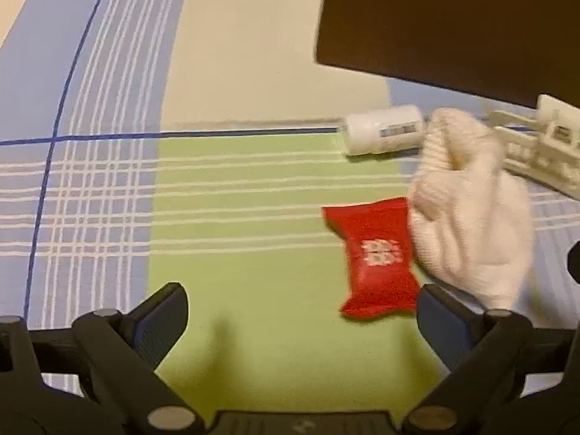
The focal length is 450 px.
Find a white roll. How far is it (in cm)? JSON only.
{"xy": [390, 130], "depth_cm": 25.4}
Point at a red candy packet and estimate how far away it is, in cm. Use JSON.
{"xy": [376, 236], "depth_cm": 22.0}
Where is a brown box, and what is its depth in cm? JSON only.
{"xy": [476, 11], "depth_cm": 23.0}
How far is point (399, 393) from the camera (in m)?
0.205
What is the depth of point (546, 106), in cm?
24.9
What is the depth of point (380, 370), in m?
0.210
